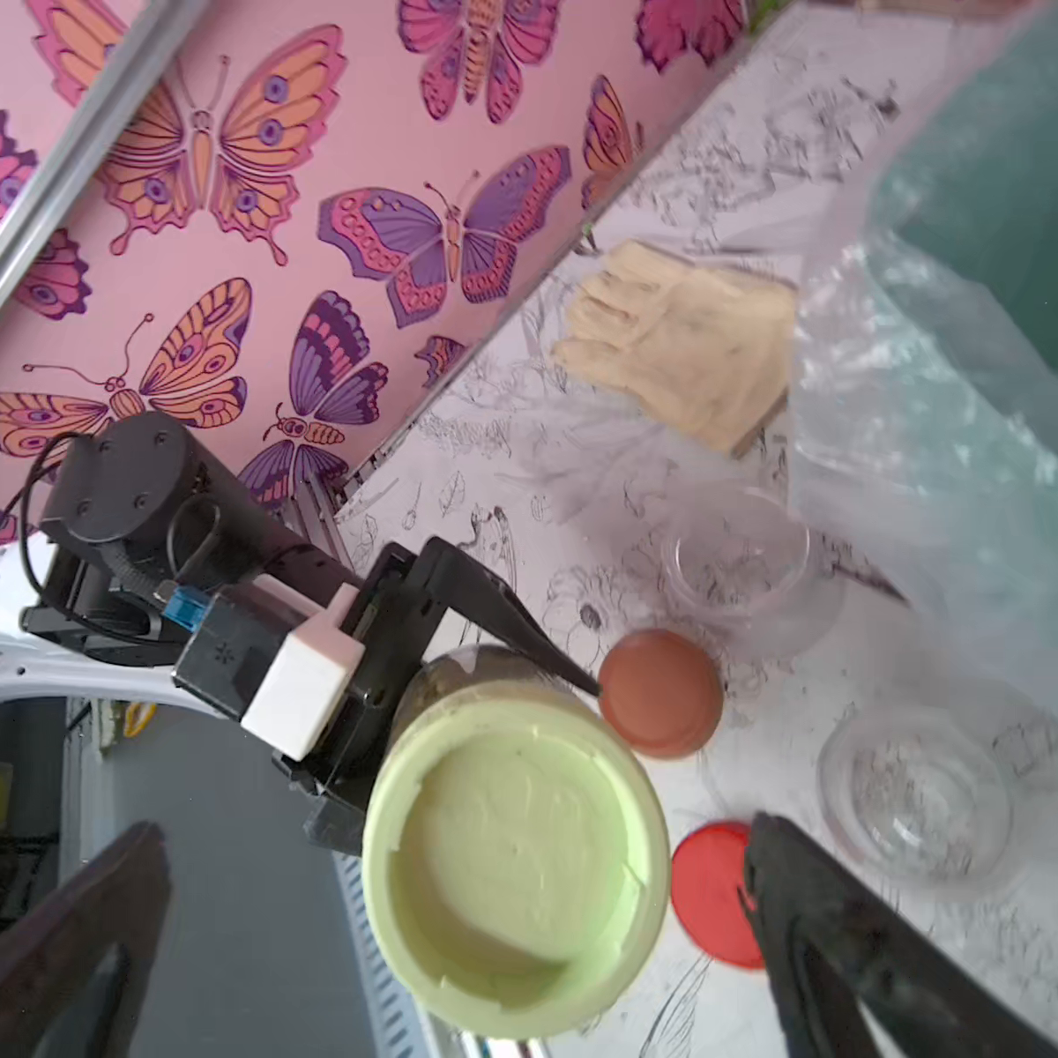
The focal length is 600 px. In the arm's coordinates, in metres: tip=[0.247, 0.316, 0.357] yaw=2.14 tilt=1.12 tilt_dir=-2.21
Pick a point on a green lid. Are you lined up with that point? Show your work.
Green lid: pixel (512, 831)
Where the gripper would land if lowered vertically: (636, 876)
Gap right in the image ≈ -0.027 m
Gap up in the image ≈ 0.009 m
Image right, in the arm's axes = (cos(yaw), sin(yaw)) = (cos(2.14), sin(2.14)) = (-0.539, 0.842)
Image up, in the arm's axes = (-sin(yaw), cos(yaw)) = (-0.842, -0.539)
Move = gap right × image right + gap up × image up = -0.027 × (-0.539, 0.842) + 0.009 × (-0.842, -0.539) = (0.007, -0.028) m
Target = tip + move = (0.247, 0.316) + (0.007, -0.028) = (0.254, 0.288) m
Distance to move = √(0.007² + (-0.028)²) = 0.029 m
Lined up (within 0.02 m)? 0.029 ≥ 0.02, so no
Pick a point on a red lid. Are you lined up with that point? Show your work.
Red lid: pixel (707, 883)
Where the gripper would land if lowered vertically: (636, 876)
Gap right in the image ≈ -0.050 m (measured in the arm's xy plane; from this camera angle, the point appears right of the landing spot)
Gap up in the image ≈ 0.005 m
Image right, in the arm's axes = (cos(yaw), sin(yaw)) = (cos(2.14), sin(2.14)) = (-0.539, 0.842)
Image up, in the arm's axes = (-sin(yaw), cos(yaw)) = (-0.842, -0.539)
Move = gap right × image right + gap up × image up = -0.050 × (-0.539, 0.842) + 0.005 × (-0.842, -0.539) = (0.023, -0.045) m
Target = tip + move = (0.247, 0.316) + (0.023, -0.045) = (0.270, 0.271) m
Distance to move = √(0.023² + (-0.045)²) = 0.051 m
Lined up (within 0.02 m)? 0.051 ≥ 0.02, so no
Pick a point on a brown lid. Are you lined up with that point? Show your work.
Brown lid: pixel (659, 703)
Where the gripper would land if lowered vertically: (636, 876)
Gap right in the image ≈ -0.064 m (measured in the arm's xy plane; from this camera angle, the point appears right of the landing spot)
Gap up in the image ≈ 0.105 m
Image right, in the arm's axes = (cos(yaw), sin(yaw)) = (cos(2.14), sin(2.14)) = (-0.539, 0.842)
Image up, in the arm's axes = (-sin(yaw), cos(yaw)) = (-0.842, -0.539)
Move = gap right × image right + gap up × image up = -0.064 × (-0.539, 0.842) + 0.105 × (-0.842, -0.539) = (-0.054, -0.110) m
Target = tip + move = (0.247, 0.316) + (-0.054, -0.110) = (0.193, 0.206) m
Distance to move = √((-0.054)² + (-0.110)²) = 0.123 m
Lined up (within 0.02 m)? 0.123 ≥ 0.02, so no
